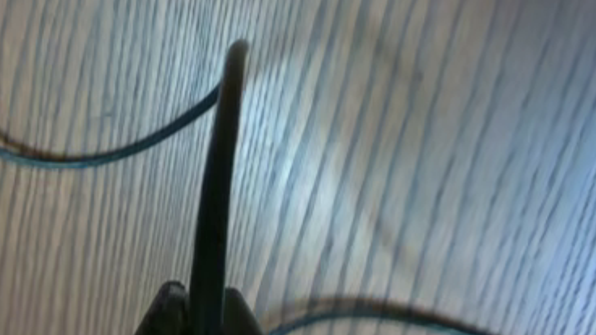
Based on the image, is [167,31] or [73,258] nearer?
[167,31]

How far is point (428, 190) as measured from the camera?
0.754ft

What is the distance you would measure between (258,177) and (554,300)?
0.130 m

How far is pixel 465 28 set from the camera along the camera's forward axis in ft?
0.693

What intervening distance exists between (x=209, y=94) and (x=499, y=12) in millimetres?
119

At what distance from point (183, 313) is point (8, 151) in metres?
0.207

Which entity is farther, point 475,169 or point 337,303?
point 337,303

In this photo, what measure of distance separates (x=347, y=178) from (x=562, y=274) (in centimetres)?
9.3

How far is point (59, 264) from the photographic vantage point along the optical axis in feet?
0.843

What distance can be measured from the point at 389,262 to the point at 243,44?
11.3cm

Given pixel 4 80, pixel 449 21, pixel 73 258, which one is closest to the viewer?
pixel 449 21

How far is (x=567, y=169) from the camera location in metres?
0.223

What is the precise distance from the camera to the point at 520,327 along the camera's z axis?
0.242 meters

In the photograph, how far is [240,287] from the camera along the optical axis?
9.85 inches

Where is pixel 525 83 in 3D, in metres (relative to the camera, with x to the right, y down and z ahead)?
(0.086, -0.033, 0.215)

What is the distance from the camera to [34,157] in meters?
0.242

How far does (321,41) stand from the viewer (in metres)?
0.217

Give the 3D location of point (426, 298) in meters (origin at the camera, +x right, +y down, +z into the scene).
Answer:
(0.054, 0.056, 0.243)

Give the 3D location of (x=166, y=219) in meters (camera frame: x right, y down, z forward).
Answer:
(-0.063, 0.024, 0.244)

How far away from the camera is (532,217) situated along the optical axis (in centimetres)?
22.9

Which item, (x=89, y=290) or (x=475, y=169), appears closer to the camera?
(x=475, y=169)

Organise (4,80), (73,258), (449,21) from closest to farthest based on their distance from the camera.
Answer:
(449,21)
(4,80)
(73,258)

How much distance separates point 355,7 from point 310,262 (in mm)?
113
